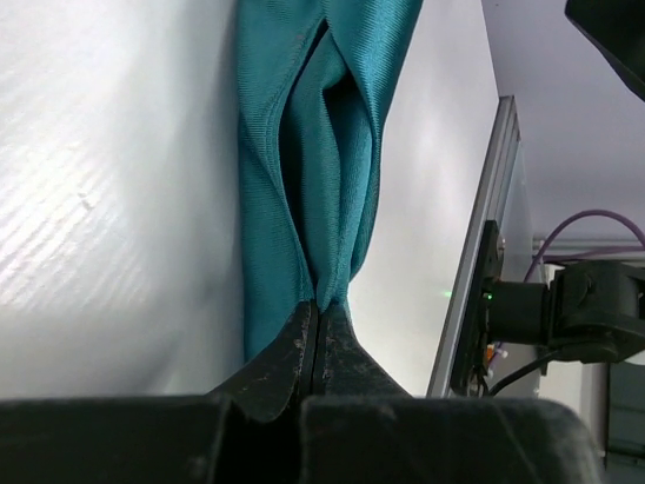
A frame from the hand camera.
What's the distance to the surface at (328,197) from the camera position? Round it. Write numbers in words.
fourteen centimetres
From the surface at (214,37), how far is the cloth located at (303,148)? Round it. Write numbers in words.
six centimetres
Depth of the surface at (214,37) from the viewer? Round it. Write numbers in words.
sixteen centimetres
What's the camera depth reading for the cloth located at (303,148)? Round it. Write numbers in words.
fourteen centimetres
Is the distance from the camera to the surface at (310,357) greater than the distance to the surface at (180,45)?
no
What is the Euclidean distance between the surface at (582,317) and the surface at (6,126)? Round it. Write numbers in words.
forty-one centimetres
